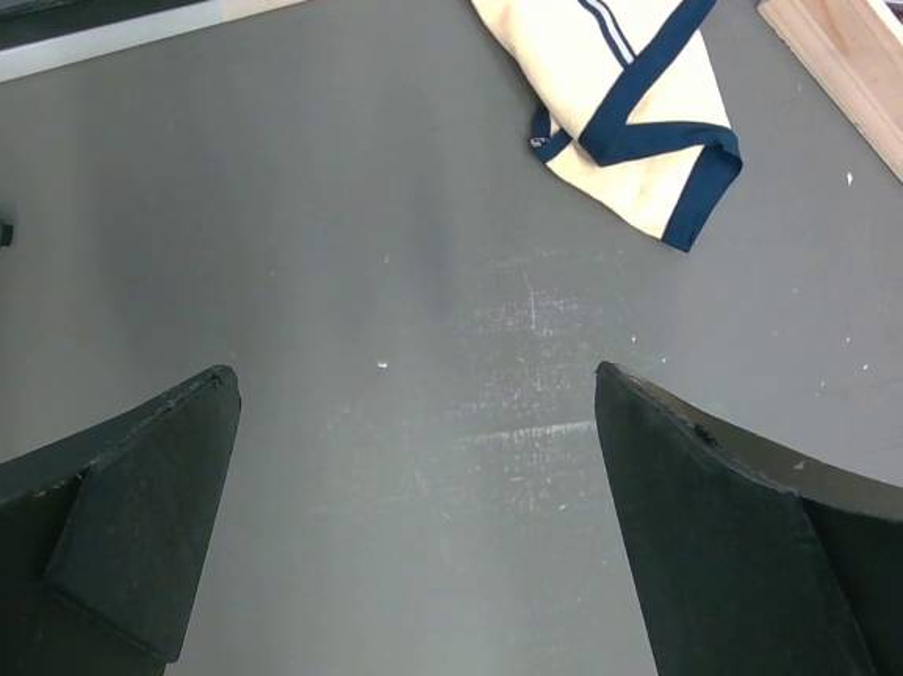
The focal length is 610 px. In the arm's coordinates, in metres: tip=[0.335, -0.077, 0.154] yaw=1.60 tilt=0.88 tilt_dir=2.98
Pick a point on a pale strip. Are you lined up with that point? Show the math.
Pale strip: at (223, 14)
Spot straight below the gripper: (353, 341)
Offset right in the picture ≈ -0.056 m
Offset up in the picture ≈ 0.141 m
Picture right, in the arm's axes = (cos(yaw), sin(yaw)) = (cos(1.60), sin(1.60)) = (-0.029, 1.000)
Picture up, in the arm's axes = (-sin(yaw), cos(yaw)) = (-1.000, -0.029)
Move = offset right × picture right + offset up × picture up = -0.056 × (-0.029, 1.000) + 0.141 × (-1.000, -0.029) = (-0.139, -0.060) m
New position = tip + move = (0.335, -0.077) + (-0.139, -0.060) = (0.196, -0.137) m
Length of the move = √((-0.139)² + (-0.060)²) = 0.151 m
Lined up (within 0.02 m)? 0.151 ≥ 0.02, so no
